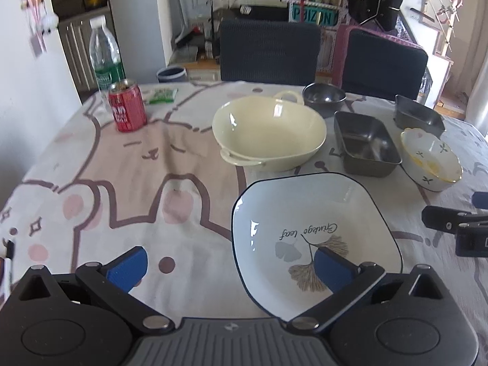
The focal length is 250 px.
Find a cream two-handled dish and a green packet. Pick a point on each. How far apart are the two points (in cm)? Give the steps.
Cream two-handled dish: pixel (269, 129), depth ≈ 44.6 cm
Green packet: pixel (163, 95), depth ≈ 56.8 cm
Offset across the image ≈ 26.1 cm
Depth offset = 56.8 - 44.6 = 12.2 cm
Distance = √(offset across the image² + depth offset²) = √(26.1² + 12.2²) = 28.8 cm
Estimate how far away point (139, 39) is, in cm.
180.7
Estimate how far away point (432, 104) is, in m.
1.829
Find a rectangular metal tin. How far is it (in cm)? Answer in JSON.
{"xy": [365, 143], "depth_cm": 43.8}
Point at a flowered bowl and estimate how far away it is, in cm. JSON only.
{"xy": [430, 160], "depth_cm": 39.4}
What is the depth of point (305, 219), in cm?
32.0
